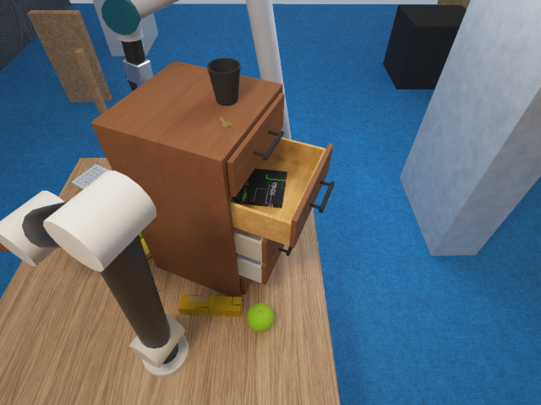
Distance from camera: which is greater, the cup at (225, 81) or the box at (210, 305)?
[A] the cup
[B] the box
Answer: B
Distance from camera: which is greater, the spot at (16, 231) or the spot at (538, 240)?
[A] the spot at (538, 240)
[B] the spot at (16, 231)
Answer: A
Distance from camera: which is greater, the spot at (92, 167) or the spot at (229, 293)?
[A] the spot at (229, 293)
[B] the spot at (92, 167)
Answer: B
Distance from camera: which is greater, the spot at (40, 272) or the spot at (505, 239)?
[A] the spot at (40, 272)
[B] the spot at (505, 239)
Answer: B
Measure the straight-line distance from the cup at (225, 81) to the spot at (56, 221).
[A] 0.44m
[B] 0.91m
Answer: A
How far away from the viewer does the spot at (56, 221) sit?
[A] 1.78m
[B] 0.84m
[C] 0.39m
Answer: C
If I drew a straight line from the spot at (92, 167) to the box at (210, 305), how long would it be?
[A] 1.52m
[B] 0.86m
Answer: B
